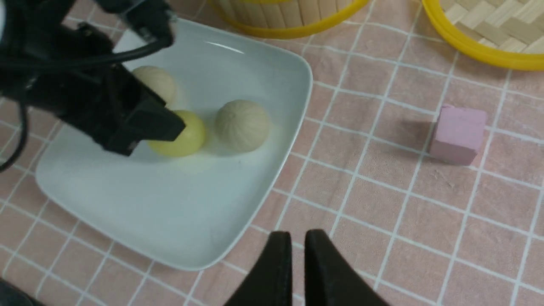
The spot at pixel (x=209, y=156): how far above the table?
0.0cm
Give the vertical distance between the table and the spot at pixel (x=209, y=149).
0.0cm
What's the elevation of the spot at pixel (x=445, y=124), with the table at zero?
3.5cm
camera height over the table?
34.0cm
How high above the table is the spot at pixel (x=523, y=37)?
1.6cm
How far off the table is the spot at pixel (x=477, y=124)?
3.5cm
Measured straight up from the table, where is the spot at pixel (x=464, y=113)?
3.4cm
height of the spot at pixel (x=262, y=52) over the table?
1.6cm
